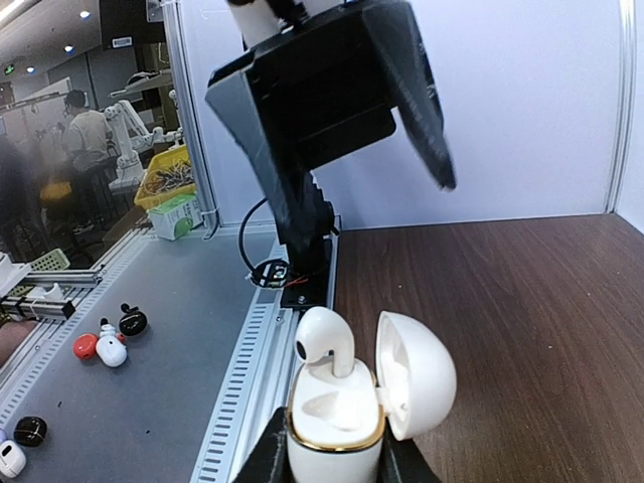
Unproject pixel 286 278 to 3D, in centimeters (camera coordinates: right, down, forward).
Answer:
(-6.6, 6.4, 55.7)

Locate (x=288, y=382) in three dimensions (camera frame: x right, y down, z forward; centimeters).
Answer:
(-4.6, 17.0, 38.0)

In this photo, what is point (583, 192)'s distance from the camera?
0.681 meters

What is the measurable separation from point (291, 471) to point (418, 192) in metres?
0.691

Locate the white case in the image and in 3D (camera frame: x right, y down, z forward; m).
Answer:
[337, 429], at (0.002, 0.040, 0.064)

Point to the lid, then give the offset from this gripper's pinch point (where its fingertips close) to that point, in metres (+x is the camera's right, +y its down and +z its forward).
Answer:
(415, 374), offset (0.016, -0.028, -0.029)

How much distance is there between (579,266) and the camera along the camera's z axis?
1.622ft

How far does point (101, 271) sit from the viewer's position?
0.665m

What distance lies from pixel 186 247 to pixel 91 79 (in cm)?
355.9

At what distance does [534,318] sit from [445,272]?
17.1 centimetres

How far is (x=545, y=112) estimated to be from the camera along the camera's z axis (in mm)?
604

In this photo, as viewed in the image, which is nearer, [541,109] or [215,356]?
[215,356]

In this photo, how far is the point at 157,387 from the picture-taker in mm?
375

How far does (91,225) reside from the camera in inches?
115.26

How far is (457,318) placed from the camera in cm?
44.1

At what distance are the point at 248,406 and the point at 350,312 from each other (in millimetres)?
199

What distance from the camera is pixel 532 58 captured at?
1.813 feet

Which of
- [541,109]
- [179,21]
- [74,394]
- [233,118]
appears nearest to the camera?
[233,118]

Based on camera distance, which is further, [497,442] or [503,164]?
[503,164]
